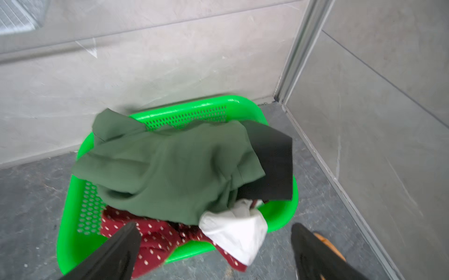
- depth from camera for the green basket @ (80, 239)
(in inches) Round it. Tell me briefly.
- Depth: 9 inches.
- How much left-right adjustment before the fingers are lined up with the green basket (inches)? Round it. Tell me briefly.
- For the green basket: 8 inches left.
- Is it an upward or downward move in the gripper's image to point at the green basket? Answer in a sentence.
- I'd say down.
